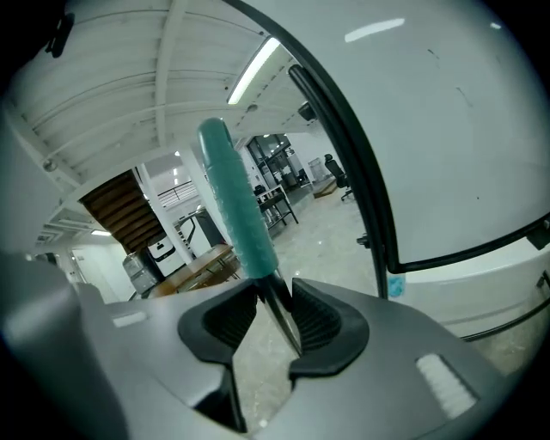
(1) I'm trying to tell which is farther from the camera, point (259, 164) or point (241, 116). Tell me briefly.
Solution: It's point (259, 164).
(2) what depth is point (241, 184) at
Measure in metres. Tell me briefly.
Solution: Approximately 0.08 m.
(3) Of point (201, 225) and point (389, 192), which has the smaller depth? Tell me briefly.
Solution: That would be point (389, 192).
